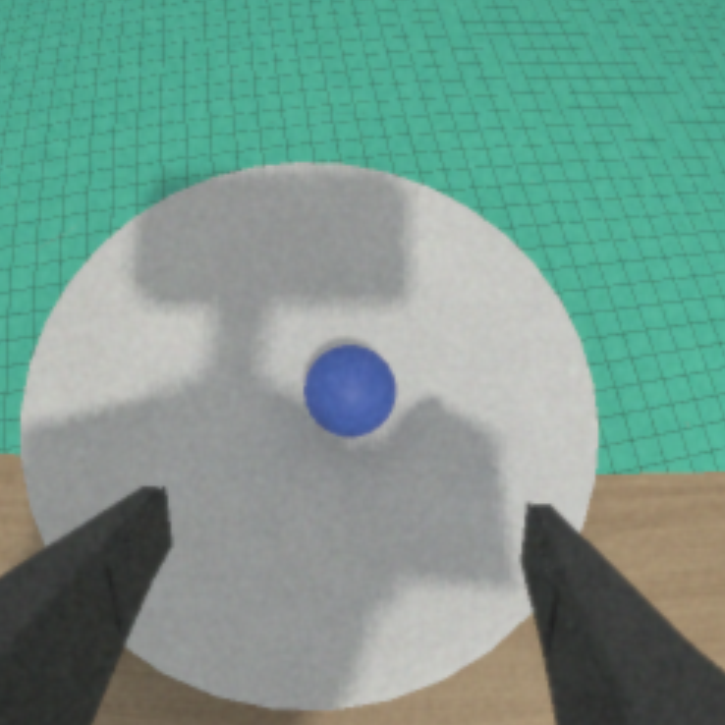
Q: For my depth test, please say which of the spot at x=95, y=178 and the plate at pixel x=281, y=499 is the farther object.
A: The spot at x=95, y=178
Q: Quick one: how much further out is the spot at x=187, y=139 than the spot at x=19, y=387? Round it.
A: Approximately 2 in
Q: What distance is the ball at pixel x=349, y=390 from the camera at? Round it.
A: Approximately 9 in
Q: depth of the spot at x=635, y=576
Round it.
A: Approximately 9 in
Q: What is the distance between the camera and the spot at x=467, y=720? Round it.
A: Approximately 8 in
